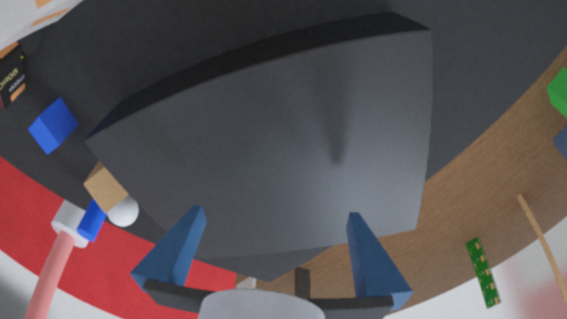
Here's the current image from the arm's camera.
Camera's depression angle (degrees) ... 49
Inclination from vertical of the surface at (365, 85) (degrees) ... 90
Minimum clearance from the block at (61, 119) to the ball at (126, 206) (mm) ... 93
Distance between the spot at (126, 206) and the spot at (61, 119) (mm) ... 126
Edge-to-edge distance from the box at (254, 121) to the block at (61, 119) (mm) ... 75
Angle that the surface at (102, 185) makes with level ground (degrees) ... 58
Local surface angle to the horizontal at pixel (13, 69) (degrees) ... 90
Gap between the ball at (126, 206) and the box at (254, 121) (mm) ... 70
